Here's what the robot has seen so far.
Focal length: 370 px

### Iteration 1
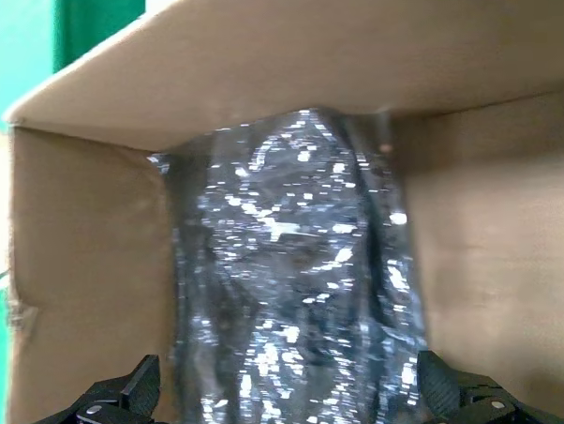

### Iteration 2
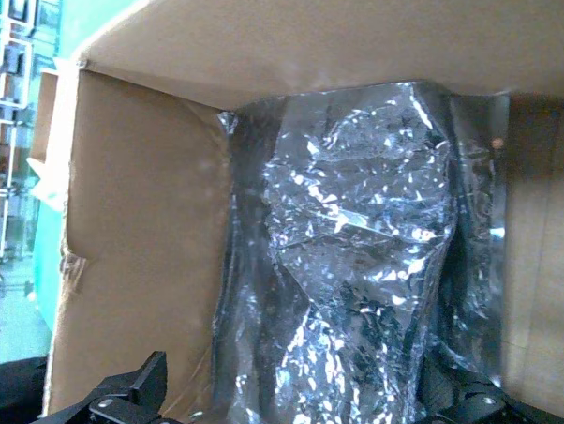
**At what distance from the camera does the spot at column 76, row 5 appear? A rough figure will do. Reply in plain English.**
About 0.89 meters from the camera.

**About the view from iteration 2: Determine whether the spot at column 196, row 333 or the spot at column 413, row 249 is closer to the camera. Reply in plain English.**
Going with the spot at column 413, row 249.

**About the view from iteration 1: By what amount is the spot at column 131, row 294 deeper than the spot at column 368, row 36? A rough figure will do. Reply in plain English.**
0.12 meters farther.

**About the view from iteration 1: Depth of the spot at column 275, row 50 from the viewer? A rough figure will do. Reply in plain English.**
I'd estimate 0.14 meters.

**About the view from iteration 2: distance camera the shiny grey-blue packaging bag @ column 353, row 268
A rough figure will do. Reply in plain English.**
Maybe 0.19 meters.

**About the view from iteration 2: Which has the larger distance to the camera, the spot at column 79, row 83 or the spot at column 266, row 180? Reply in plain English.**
Looks like the spot at column 266, row 180.

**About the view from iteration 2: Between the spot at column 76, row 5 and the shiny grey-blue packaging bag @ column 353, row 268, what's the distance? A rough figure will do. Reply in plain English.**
Somewhere around 1.05 meters.

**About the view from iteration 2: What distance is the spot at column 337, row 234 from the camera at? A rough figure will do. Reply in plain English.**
The depth is 0.19 meters.

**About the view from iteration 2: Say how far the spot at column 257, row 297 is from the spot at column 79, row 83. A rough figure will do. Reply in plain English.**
Best guess: 0.16 meters.

